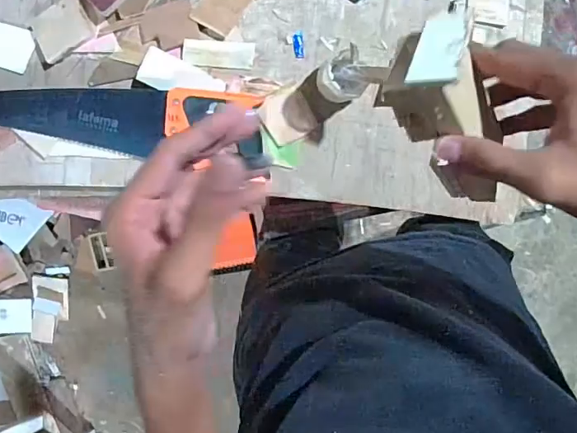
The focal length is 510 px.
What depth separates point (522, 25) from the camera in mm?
675

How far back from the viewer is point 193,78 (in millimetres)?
665

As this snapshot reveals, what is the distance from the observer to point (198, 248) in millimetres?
229

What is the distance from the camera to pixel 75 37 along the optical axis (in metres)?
0.64

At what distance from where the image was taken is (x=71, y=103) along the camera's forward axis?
2.223 feet

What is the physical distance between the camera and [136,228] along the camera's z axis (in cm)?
26.2

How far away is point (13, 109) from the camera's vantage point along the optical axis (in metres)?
0.68

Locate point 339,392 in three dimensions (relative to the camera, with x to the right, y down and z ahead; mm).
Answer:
(34, 117, 323)

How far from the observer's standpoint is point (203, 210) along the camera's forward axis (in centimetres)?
22.7

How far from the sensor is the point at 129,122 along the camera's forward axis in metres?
0.68

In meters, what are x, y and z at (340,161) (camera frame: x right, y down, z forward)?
(0.071, -0.078, 0.711)

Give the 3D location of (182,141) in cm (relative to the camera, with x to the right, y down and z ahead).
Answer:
(-5.7, -4.2, 27.3)
